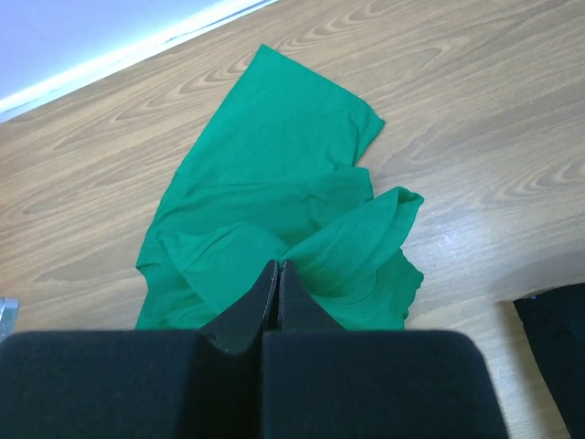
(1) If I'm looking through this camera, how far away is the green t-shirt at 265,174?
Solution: approximately 38.8 cm
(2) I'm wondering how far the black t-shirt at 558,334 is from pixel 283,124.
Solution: approximately 30.7 cm
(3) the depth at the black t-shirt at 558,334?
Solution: approximately 25.6 cm
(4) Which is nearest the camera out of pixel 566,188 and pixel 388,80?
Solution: pixel 566,188
